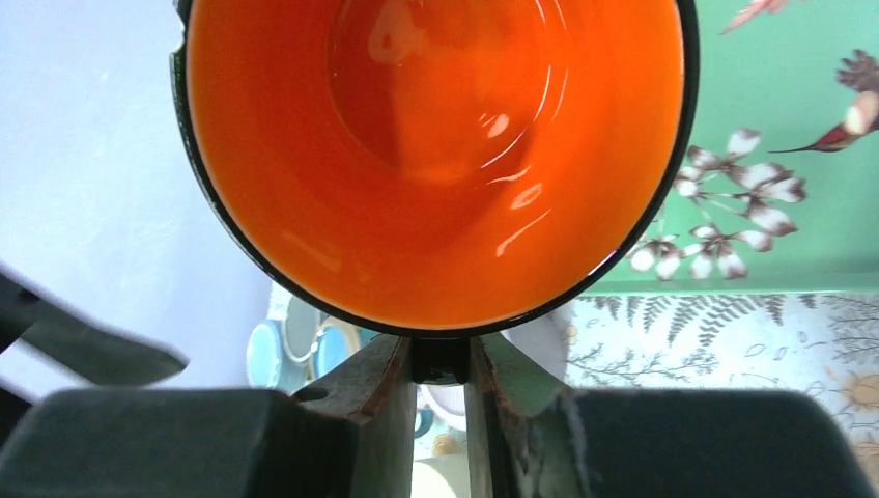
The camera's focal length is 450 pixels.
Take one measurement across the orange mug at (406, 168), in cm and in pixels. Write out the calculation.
Actual size ≈ 9.0 cm
Edge pixels: (194, 168), (676, 168)
Size in pixels = 676 - 194 = 482 px
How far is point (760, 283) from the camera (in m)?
0.278
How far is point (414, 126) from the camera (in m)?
0.137
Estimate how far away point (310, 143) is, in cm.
11.9
